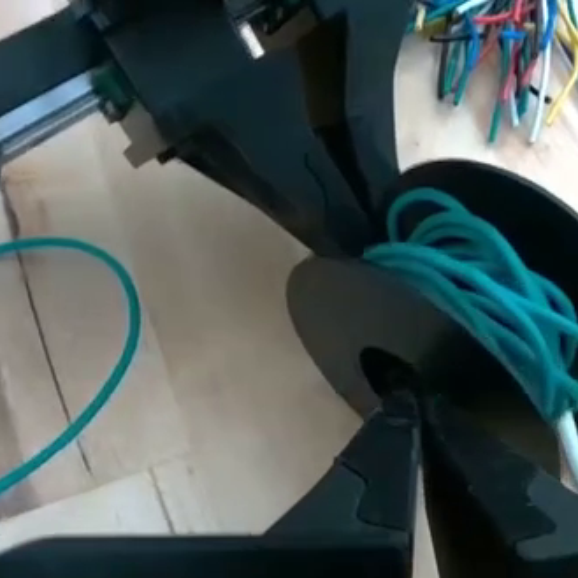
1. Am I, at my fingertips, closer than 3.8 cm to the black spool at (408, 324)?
yes
